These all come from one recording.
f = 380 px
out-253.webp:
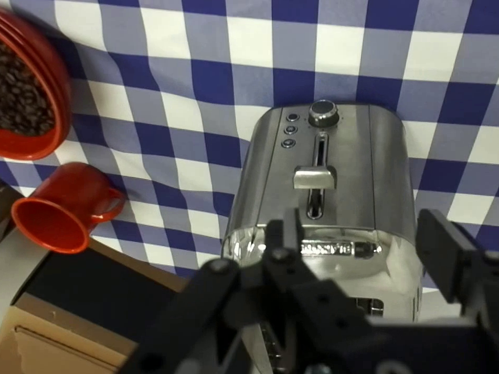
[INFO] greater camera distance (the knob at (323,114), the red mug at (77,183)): The red mug.
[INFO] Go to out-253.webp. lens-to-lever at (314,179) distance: 25.7cm.
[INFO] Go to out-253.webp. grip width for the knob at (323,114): 2.5cm.
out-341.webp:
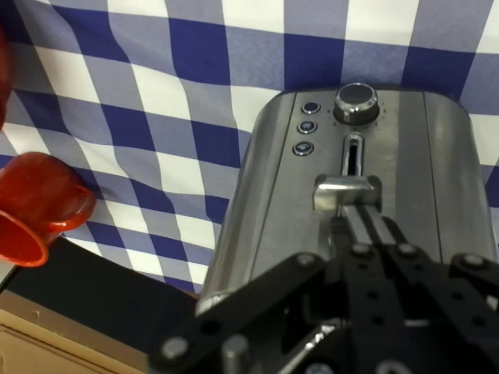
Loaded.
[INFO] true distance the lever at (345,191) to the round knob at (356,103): 6.8cm.
